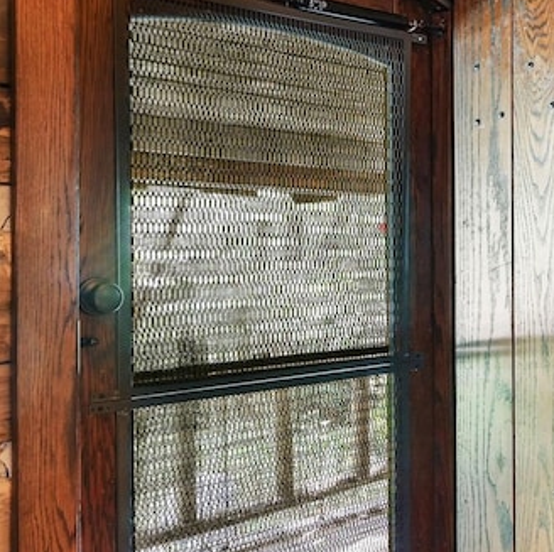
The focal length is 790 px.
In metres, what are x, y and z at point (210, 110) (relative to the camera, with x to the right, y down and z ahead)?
(-0.13, -0.33, 1.62)

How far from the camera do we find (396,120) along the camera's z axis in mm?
1918

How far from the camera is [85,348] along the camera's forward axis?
1.45 m

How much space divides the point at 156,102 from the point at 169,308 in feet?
1.29

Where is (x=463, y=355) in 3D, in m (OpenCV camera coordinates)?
(0.46, 0.20, 1.92)

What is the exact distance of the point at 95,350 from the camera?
1.46 m

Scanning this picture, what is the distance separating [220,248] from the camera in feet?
5.33

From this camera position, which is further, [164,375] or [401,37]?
[401,37]

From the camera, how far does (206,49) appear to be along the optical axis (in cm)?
163

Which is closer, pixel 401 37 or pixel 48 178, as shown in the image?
pixel 48 178

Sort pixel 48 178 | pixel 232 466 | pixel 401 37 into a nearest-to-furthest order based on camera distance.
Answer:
pixel 48 178 < pixel 232 466 < pixel 401 37

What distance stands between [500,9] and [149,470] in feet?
4.23

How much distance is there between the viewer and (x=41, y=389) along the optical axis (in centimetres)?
133

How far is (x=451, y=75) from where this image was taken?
197 cm

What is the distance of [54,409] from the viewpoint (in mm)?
1348

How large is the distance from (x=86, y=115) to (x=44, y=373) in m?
0.47

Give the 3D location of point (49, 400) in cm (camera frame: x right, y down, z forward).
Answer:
(-37, 21, 134)

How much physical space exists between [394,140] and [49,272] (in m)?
0.92

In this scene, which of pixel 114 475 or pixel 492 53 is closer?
pixel 114 475

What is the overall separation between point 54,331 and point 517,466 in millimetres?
1086

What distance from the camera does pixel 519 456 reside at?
1.79m

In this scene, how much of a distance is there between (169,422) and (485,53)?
112cm

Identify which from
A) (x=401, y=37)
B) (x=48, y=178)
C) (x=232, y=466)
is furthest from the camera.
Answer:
(x=401, y=37)
